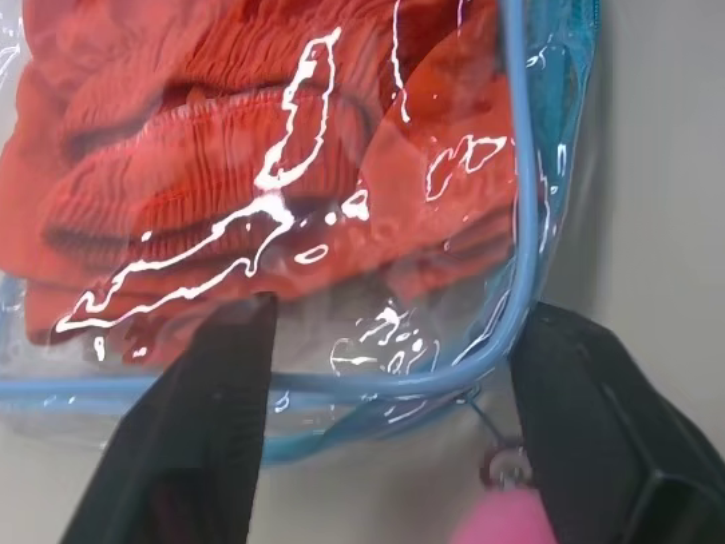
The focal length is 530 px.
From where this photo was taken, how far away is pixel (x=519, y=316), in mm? 87 mm
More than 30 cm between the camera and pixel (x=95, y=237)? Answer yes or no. No
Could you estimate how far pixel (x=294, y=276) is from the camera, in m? 0.124 m
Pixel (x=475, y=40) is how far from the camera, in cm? 12.0 cm
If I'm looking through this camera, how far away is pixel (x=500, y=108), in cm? 11.4 cm
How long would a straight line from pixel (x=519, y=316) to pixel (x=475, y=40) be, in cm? 6.9 cm
